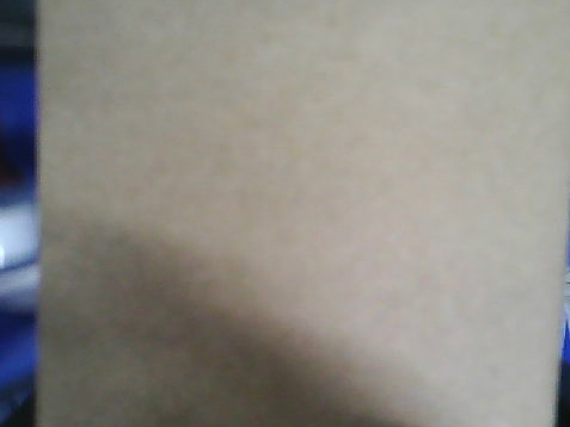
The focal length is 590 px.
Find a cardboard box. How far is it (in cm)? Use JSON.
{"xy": [311, 189], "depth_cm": 7.1}
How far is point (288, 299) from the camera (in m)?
0.073
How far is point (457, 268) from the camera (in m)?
0.071
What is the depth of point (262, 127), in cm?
7.1
